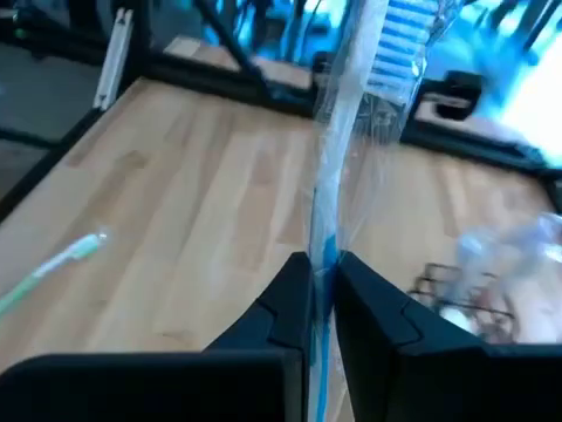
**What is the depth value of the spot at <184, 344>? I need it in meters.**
0.348 meters

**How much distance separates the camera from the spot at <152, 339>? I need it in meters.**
0.345 meters

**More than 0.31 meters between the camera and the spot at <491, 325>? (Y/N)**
Y

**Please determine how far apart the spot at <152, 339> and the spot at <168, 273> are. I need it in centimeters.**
6.9 centimeters

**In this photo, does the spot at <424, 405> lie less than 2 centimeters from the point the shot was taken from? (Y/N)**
N

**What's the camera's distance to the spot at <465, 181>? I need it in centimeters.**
59.1 centimeters

